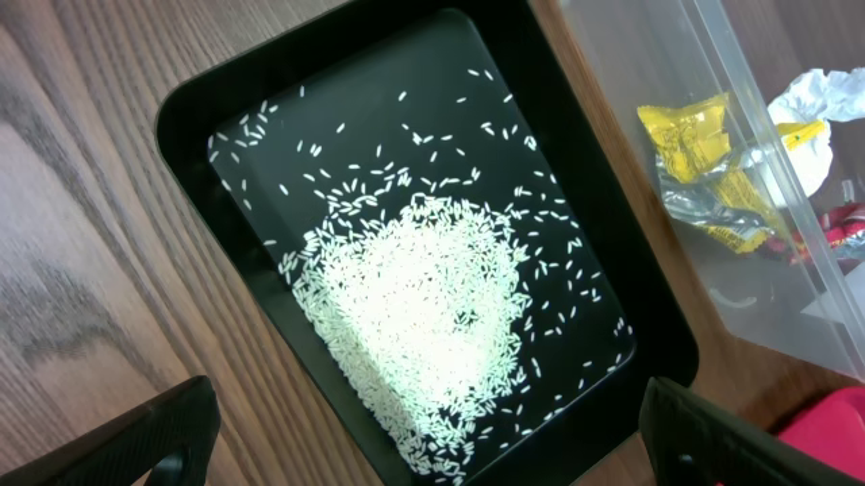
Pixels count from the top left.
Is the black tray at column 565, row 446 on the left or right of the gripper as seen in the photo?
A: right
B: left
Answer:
A
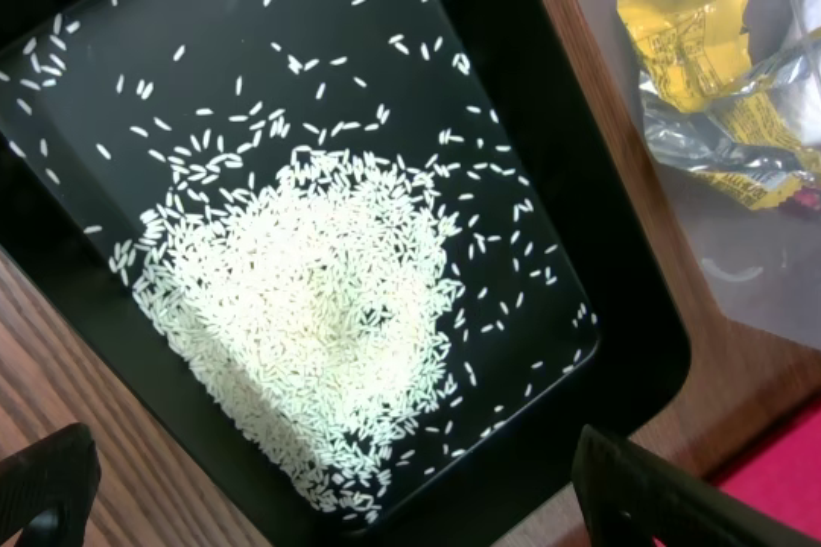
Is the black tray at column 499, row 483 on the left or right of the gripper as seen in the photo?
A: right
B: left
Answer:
A
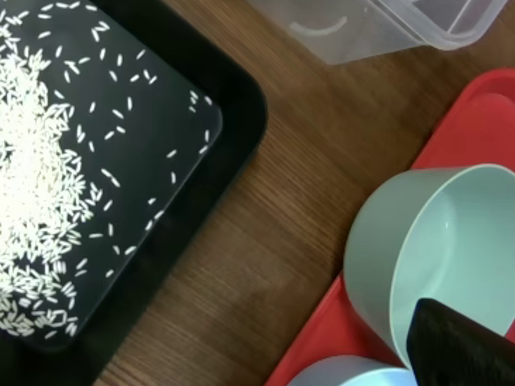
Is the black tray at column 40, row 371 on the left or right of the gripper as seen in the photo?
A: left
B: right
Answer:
A
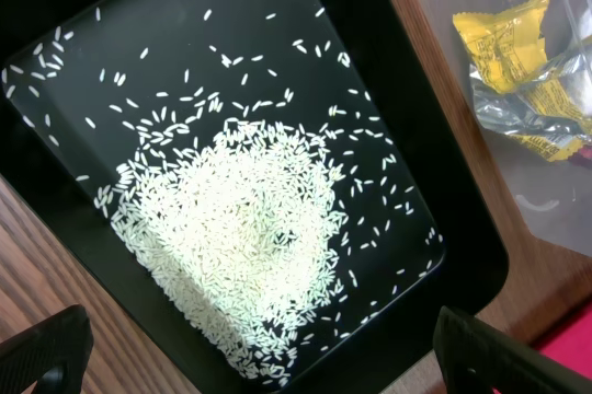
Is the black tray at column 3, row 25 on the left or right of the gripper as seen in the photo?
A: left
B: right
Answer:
A
